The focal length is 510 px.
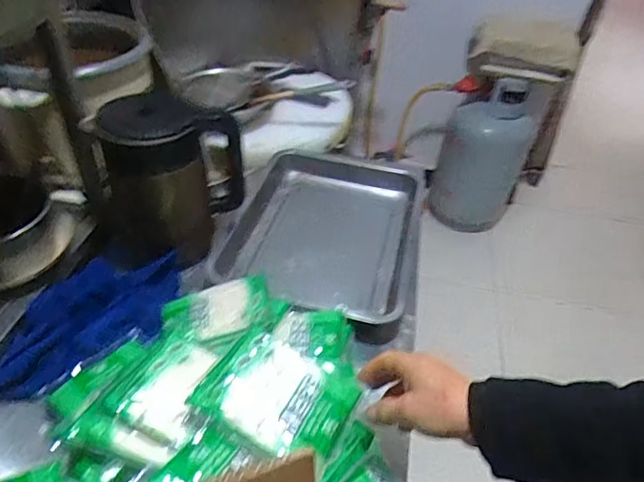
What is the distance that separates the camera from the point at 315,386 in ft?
1.805

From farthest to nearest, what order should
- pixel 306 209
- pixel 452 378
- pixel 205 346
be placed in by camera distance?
pixel 306 209
pixel 205 346
pixel 452 378

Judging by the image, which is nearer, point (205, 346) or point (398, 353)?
point (398, 353)

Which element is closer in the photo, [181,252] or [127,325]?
[127,325]

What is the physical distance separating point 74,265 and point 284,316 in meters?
0.321

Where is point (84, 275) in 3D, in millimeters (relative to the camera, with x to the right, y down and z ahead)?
(-341, 50, 734)

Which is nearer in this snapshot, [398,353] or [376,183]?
[398,353]

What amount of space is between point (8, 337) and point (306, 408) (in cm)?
41.1

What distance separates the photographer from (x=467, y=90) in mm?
1836

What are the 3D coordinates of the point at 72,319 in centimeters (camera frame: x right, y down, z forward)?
(-33.2, 10.5, 68.1)

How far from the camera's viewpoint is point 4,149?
967 mm

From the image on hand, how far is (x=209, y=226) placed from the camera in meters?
0.821

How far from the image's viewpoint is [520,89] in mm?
1866

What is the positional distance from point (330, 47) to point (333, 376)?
4.082 feet

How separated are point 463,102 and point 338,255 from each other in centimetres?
123.6

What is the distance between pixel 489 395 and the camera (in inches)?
18.61

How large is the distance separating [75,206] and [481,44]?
1.422 meters

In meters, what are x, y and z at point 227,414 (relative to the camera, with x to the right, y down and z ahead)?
(-0.094, 0.175, 0.513)

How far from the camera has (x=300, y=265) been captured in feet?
2.765

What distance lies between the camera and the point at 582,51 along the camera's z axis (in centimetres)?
191.9

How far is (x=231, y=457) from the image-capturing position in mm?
498

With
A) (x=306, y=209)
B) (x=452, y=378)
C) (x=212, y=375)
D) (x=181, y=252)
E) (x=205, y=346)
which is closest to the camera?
(x=452, y=378)

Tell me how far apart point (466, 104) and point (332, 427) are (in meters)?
1.610
